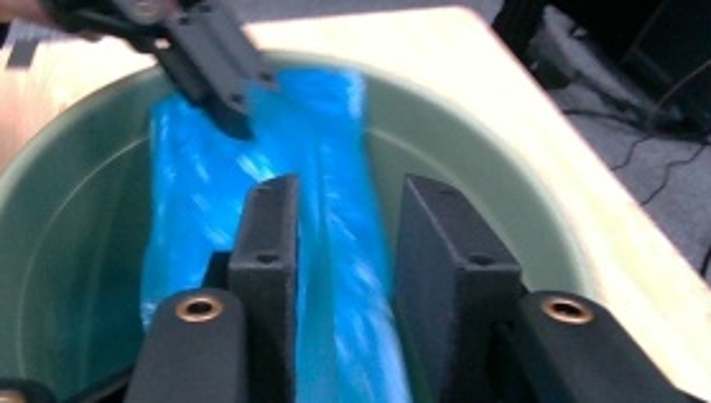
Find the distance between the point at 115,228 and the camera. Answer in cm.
About 24.9cm.
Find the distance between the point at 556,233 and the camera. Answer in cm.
About 22.2cm.
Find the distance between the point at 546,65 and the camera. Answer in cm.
About 166.0cm.
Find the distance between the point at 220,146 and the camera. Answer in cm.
About 16.9cm.
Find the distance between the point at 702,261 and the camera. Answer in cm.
About 136.4cm.
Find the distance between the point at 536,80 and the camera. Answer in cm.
About 169.0cm.
